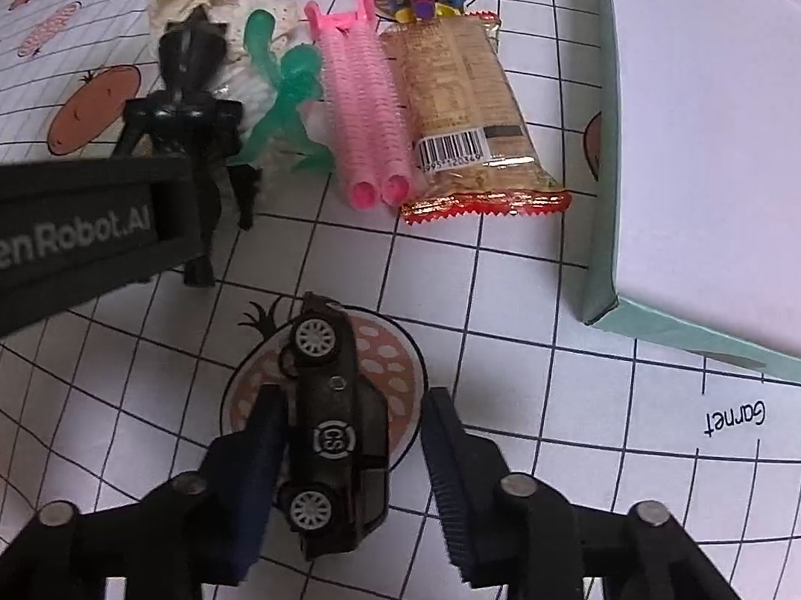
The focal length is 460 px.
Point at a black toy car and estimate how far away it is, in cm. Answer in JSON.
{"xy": [334, 496], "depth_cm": 9.6}
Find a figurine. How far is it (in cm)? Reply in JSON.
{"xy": [181, 117], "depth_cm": 13.8}
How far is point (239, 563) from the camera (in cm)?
6.3
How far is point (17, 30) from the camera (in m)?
0.32
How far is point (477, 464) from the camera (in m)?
0.09
